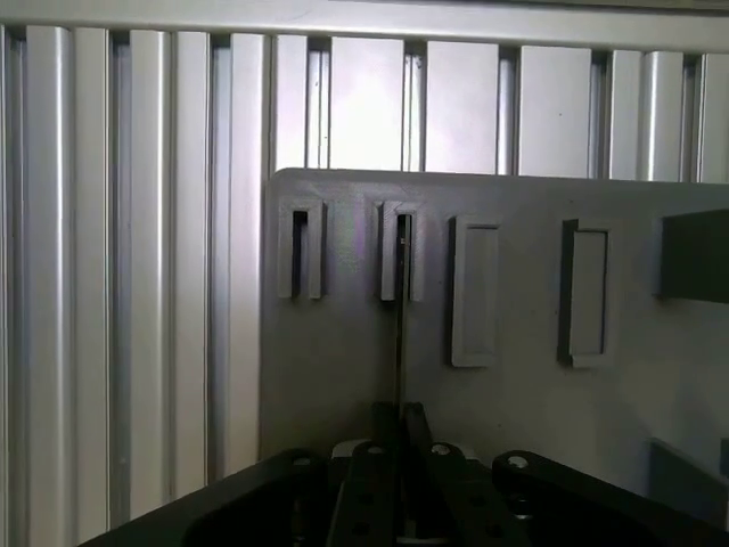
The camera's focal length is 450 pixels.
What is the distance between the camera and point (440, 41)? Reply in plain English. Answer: The camera is separated from point (440, 41) by 186 mm.
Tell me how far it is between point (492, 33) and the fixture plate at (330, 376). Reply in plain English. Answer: The 3D distance between point (492, 33) and the fixture plate at (330, 376) comes to 156 mm.
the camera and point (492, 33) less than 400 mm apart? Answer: yes
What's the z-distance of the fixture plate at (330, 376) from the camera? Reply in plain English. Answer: From where the picture was taken, the fixture plate at (330, 376) is about 180 mm away.
